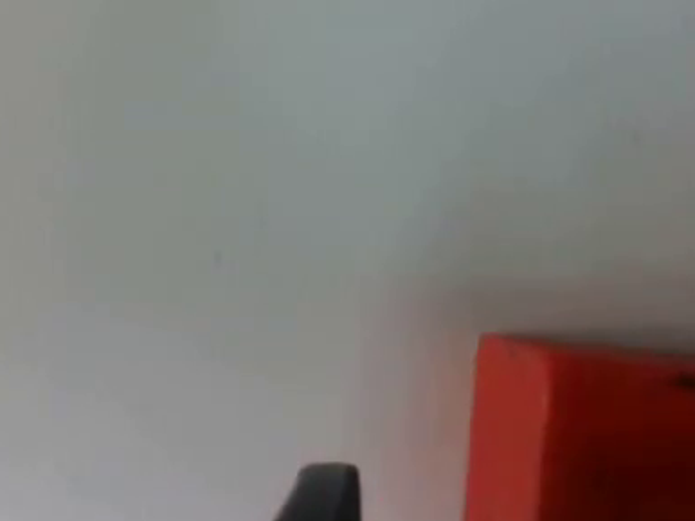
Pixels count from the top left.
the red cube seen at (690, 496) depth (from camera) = 13.6 cm
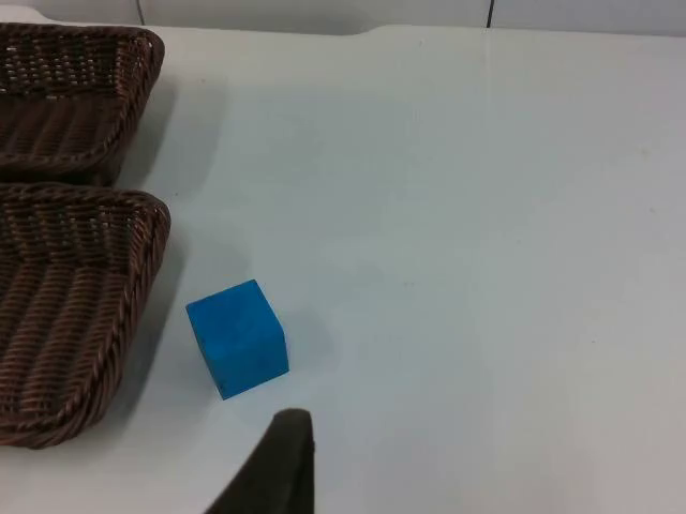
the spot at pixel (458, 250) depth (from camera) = 51.8 cm
